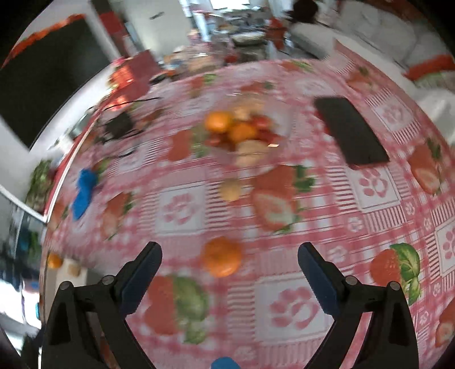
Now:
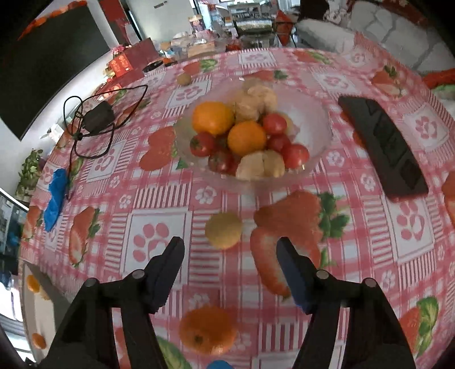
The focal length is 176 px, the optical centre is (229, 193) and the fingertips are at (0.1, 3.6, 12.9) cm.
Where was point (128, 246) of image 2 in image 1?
[159, 213]
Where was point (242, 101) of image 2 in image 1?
[239, 110]
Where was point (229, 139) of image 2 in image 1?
[229, 134]
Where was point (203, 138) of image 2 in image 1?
[214, 135]
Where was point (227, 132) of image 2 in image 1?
[228, 130]
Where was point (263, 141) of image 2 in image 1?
[253, 134]
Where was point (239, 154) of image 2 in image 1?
[237, 144]
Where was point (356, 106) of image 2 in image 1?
[328, 105]
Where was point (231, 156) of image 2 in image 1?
[232, 145]
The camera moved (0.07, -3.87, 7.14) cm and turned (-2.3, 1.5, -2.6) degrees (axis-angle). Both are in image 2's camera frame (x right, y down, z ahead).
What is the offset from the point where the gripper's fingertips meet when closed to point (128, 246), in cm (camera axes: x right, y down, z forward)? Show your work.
Same point in image 1: (159, 213)
Lens distortion: too large to triangulate
Depth ≈ 14.6 cm
Right of the camera ≈ -9.9 cm
Down from the camera ≈ 5.2 cm
Offset = (right, down, depth) - fingertips = (-9.9, 5.2, 14.6) - (0.1, 3.6, 12.9) = (-10.0, 1.6, 1.7) cm
Would the fingertips close on that exact spot? no
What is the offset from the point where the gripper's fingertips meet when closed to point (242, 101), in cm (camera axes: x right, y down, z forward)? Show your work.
Same point in image 1: (239, 110)
Lens distortion: too large to triangulate
Depth ≈ 13.7 cm
Right of the camera ≈ 1.1 cm
Down from the camera ≈ -8.0 cm
Offset = (right, down, depth) - fingertips = (1.1, -8.0, 13.7) - (0.1, 3.6, 12.9) = (1.0, -11.6, 0.8) cm
Would the fingertips close on that exact spot? no
